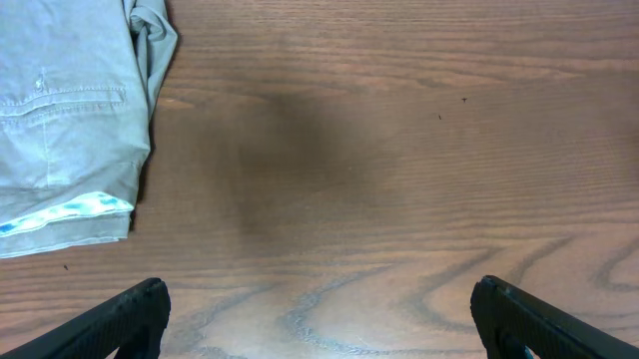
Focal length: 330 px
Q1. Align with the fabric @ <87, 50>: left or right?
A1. Left

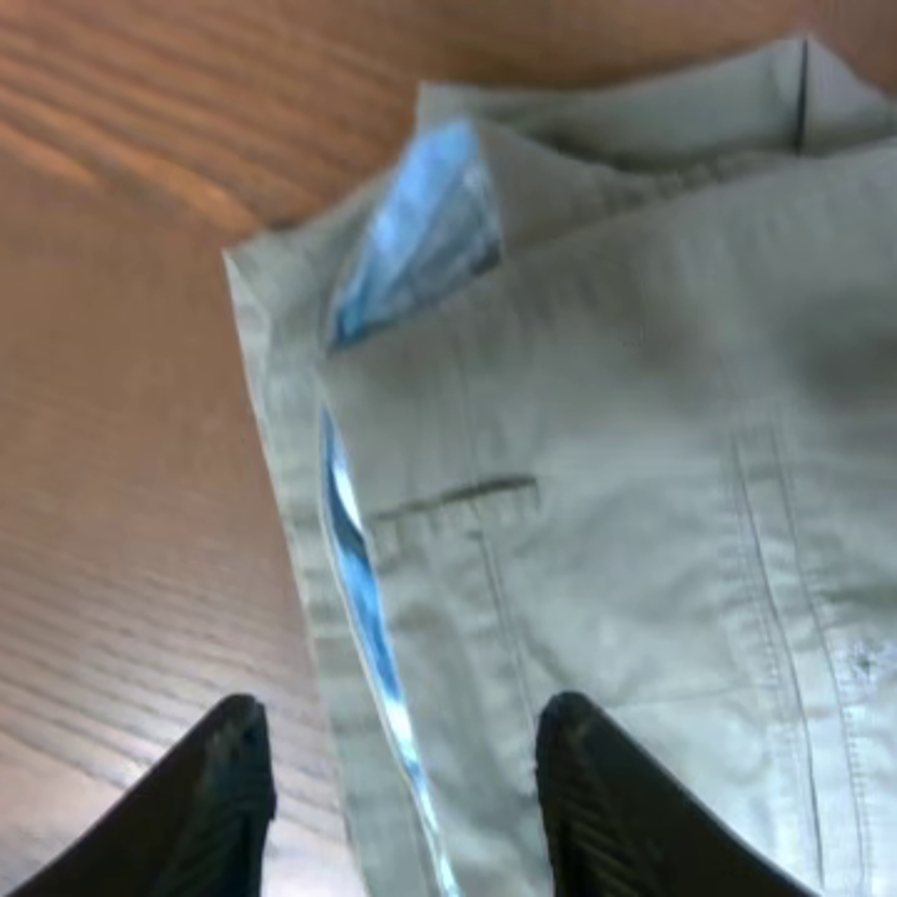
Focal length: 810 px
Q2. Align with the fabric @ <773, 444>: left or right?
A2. Right

